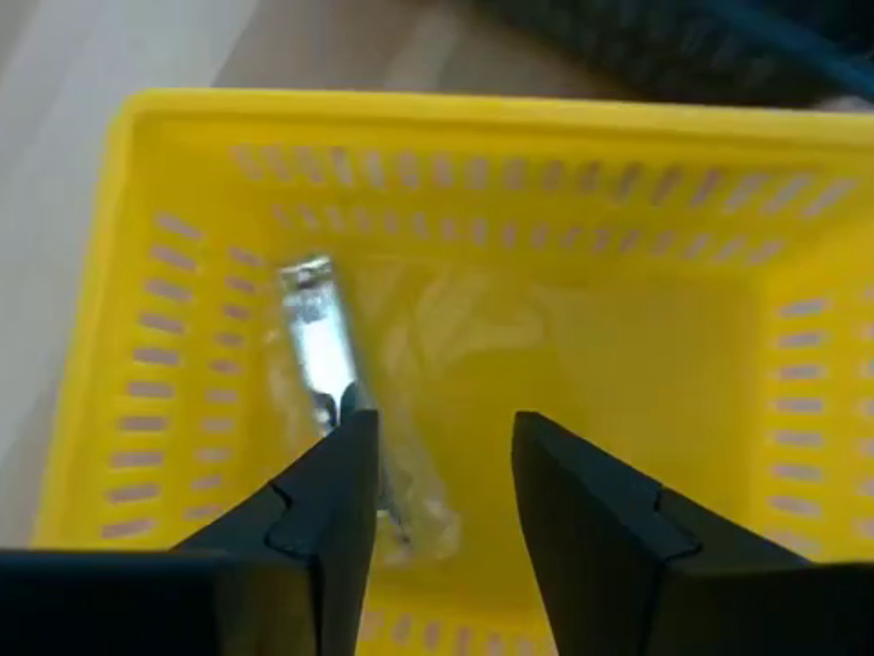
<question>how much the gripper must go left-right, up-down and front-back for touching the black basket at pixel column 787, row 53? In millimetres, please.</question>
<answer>right: 58 millimeters, up: 66 millimeters, forward: 14 millimeters</answer>
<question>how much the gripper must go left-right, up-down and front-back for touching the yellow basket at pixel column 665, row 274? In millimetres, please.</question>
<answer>right: 56 millimeters, up: 21 millimeters, forward: 41 millimeters</answer>
